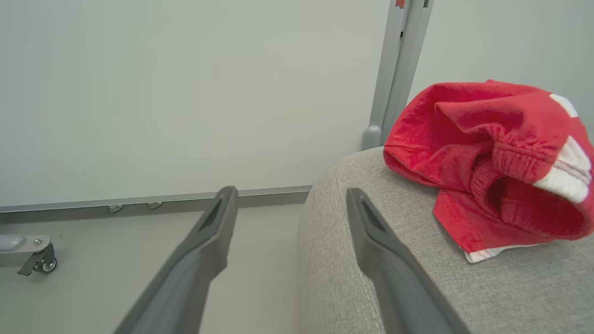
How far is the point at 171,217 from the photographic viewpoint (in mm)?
700

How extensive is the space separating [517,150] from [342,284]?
0.511 ft

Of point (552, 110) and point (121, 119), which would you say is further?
point (121, 119)

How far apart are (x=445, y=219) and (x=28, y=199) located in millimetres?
865

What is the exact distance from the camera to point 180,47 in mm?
475

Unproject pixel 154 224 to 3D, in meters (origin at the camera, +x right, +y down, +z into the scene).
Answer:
(-0.369, 0.149, 0.680)

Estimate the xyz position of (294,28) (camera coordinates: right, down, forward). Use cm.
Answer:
(-0.5, -24.5, 48.5)

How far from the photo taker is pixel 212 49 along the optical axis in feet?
1.591

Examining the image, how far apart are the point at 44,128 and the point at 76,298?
35.6 cm

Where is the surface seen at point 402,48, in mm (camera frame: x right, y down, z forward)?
(201, -228, 534)

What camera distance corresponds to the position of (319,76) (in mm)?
540

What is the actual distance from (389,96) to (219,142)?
37.5 centimetres

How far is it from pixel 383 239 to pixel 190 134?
560mm

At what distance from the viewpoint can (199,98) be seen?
0.532m

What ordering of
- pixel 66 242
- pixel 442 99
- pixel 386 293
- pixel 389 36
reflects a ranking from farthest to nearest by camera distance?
pixel 66 242, pixel 389 36, pixel 442 99, pixel 386 293

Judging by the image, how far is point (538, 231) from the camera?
177mm

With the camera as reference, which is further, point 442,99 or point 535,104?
point 442,99

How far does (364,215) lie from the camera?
92mm

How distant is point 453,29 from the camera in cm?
52.0

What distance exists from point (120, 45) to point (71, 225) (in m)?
0.512

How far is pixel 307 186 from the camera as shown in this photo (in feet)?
2.283

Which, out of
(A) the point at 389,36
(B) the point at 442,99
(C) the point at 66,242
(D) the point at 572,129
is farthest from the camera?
(C) the point at 66,242

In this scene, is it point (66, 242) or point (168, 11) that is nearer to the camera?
point (168, 11)
